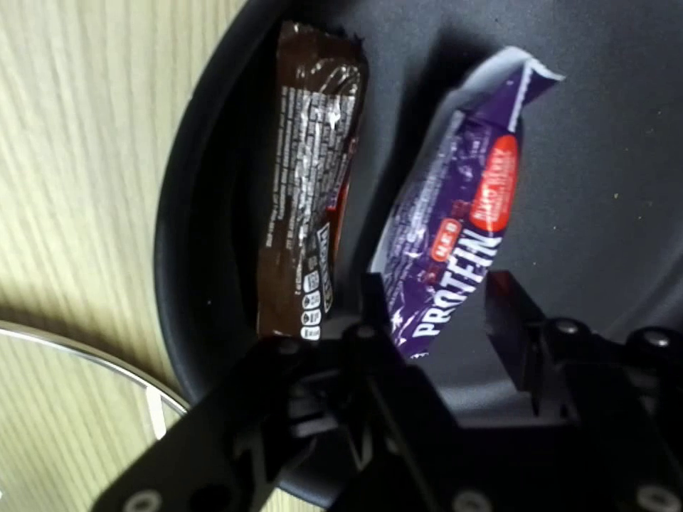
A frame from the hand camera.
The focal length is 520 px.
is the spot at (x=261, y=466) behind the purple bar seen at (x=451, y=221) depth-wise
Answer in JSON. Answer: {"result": false}
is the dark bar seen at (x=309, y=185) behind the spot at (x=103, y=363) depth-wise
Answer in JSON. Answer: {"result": false}
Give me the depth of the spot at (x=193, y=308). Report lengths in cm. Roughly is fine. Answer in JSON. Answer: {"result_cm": 18}
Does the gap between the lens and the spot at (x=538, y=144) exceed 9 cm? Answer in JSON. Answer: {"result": true}
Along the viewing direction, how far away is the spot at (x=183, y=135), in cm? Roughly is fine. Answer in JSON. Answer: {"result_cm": 14}
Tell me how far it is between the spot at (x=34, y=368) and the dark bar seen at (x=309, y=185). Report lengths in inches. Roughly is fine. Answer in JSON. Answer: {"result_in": 7}
